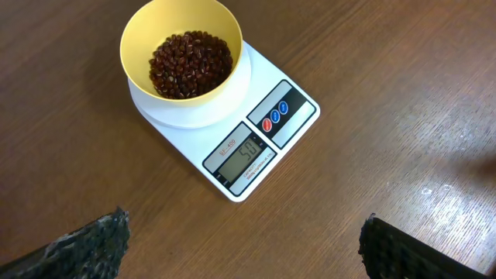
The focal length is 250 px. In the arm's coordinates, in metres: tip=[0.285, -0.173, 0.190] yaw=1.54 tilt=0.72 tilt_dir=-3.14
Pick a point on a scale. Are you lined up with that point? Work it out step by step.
Scale: at (235, 134)
Where the gripper would land if it went straight down: (251, 215)
Offset right in the image: about -0.020 m
Offset up in the image: about 0.088 m
Image right, in the arm's axes = (cos(yaw), sin(yaw)) = (cos(1.54), sin(1.54)) = (0.031, 1.000)
Image up, in the arm's axes = (-sin(yaw), cos(yaw)) = (-1.000, 0.031)
Move = offset right * image right + offset up * image up = -0.020 * (0.031, 1.000) + 0.088 * (-1.000, 0.031) = (-0.089, -0.017) m
Goal = tip + move = (0.285, -0.173) + (-0.089, -0.017) = (0.196, -0.190) m
Length of the move = sqrt((-0.089)^2 + (-0.017)^2) = 0.091 m
Lined up (within 0.02 m)? 0.091 >= 0.02, so no
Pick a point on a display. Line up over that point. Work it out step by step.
Display: at (249, 150)
Where the gripper would land if it went straight down: (251, 215)
Offset right in the image: about -0.003 m
Offset up in the image: about 0.071 m
Image right, in the arm's axes = (cos(yaw), sin(yaw)) = (cos(1.54), sin(1.54)) = (0.031, 1.000)
Image up, in the arm's axes = (-sin(yaw), cos(yaw)) = (-1.000, 0.031)
Move = offset right * image right + offset up * image up = -0.003 * (0.031, 1.000) + 0.071 * (-1.000, 0.031) = (-0.071, -0.001) m
Goal = tip + move = (0.285, -0.173) + (-0.071, -0.001) = (0.214, -0.174) m
Length of the move = sqrt((-0.071)^2 + (-0.001)^2) = 0.071 m
Lined up before the move (within 0.02 m)? 0.071 >= 0.02, so no
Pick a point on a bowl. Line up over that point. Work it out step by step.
Bowl: at (166, 18)
Where the gripper would land if it went straight down: (251, 215)
Offset right in the image: about -0.095 m
Offset up in the image: about 0.206 m
Image right, in the arm's axes = (cos(yaw), sin(yaw)) = (cos(1.54), sin(1.54)) = (0.031, 1.000)
Image up, in the arm's axes = (-sin(yaw), cos(yaw)) = (-1.000, 0.031)
Move = offset right * image right + offset up * image up = -0.095 * (0.031, 1.000) + 0.206 * (-1.000, 0.031) = (-0.209, -0.089) m
Goal = tip + move = (0.285, -0.173) + (-0.209, -0.089) = (0.076, -0.262) m
Length of the move = sqrt((-0.209)^2 + (-0.089)^2) = 0.227 m
Lined up before the move (within 0.02 m)? 0.227 >= 0.02, so no
